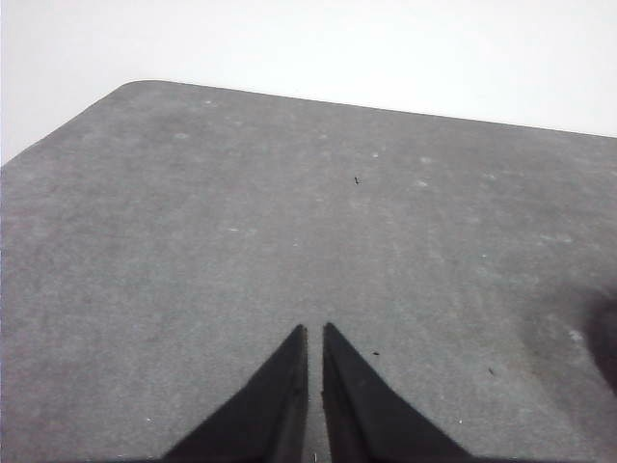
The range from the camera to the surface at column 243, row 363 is 259mm.
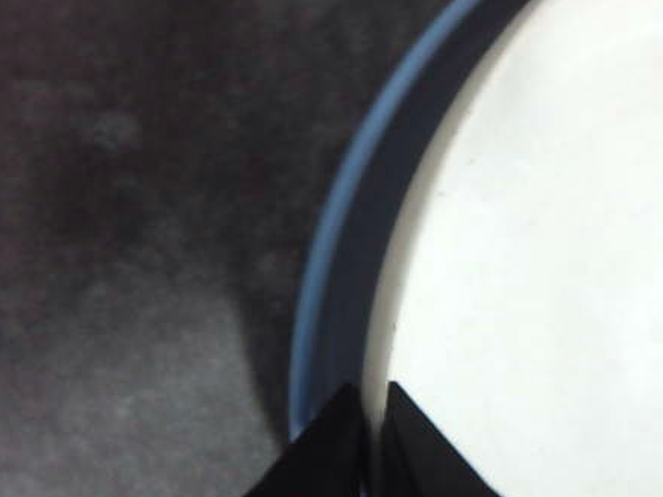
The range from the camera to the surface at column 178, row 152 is 138mm.
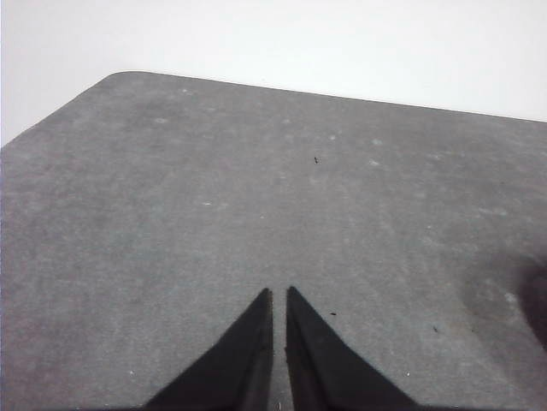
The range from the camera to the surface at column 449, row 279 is 325mm.
